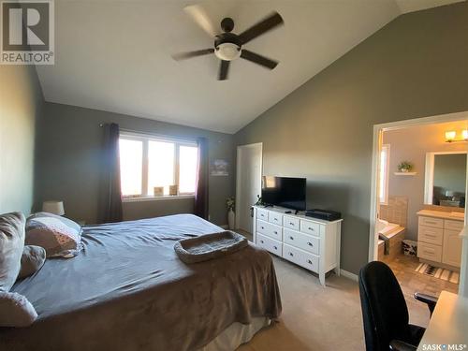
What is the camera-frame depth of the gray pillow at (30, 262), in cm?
139.9
